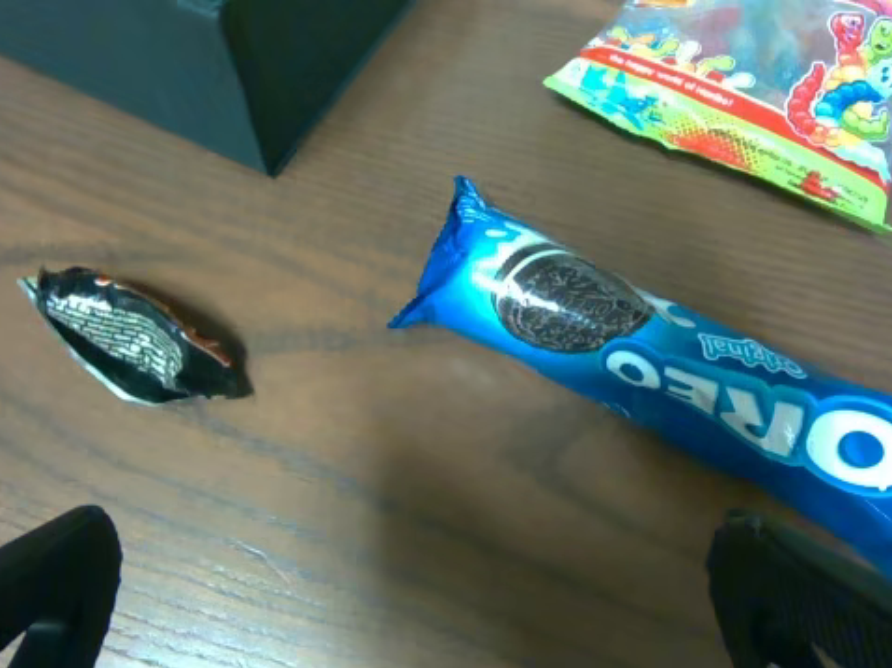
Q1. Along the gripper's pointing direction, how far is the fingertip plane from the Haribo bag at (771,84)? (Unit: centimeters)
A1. Something like 18.7 cm.

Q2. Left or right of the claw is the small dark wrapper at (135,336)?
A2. It's left for the small dark wrapper at (135,336).

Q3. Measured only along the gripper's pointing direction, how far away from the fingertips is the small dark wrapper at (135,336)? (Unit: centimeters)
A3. 10.6 cm from the fingertips.

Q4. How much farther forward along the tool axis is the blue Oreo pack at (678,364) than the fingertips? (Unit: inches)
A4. 3.2 in from the fingertips.

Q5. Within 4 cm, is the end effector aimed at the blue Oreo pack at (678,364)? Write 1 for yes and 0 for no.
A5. 0

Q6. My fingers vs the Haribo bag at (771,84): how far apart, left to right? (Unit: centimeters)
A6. Something like 14.2 cm right.

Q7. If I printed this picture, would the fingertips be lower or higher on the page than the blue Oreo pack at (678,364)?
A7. In the picture, the fingertips appear lower than the blue Oreo pack at (678,364).

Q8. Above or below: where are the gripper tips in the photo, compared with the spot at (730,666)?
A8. The gripper tips appear above the spot at (730,666) in the photo.

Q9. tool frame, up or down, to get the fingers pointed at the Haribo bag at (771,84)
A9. Move the gripper up.

